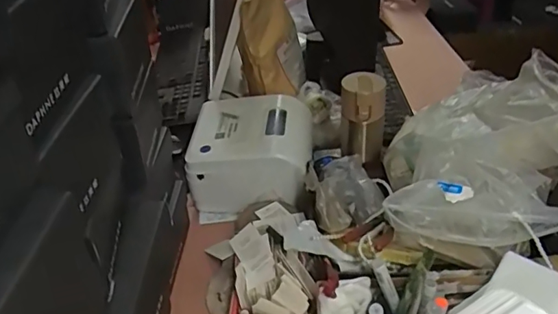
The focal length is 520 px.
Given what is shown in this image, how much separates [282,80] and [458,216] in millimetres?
495

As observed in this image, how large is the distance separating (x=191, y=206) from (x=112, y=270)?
361 millimetres

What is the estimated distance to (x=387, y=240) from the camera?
2.160 ft

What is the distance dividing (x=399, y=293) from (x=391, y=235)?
81 mm

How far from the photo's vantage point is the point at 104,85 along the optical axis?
0.498 meters

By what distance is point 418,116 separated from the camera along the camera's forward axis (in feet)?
2.635

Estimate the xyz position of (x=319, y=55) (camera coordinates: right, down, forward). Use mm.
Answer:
(90, -222, 1149)

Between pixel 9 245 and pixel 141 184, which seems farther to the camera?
pixel 141 184

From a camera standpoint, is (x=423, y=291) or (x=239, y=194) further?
(x=239, y=194)

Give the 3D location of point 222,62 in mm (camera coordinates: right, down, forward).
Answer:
(-103, -172, 959)

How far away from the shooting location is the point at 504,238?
60.4 centimetres

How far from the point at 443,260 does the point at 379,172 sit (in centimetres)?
20.0

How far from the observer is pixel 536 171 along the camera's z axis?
0.643 metres

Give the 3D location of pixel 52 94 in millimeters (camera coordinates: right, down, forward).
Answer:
(-172, -47, 404)

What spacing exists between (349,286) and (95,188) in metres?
0.306

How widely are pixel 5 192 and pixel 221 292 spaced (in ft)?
1.454

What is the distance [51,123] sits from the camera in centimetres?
39.9

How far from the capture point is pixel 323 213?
669 millimetres

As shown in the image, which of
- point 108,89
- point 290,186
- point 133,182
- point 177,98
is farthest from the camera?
point 177,98

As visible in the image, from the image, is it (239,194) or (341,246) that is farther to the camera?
(239,194)

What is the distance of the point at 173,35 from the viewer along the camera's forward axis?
1474 mm

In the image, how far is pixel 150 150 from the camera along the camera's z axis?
658 millimetres

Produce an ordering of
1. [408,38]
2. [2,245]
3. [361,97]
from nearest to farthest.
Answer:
[2,245] → [361,97] → [408,38]
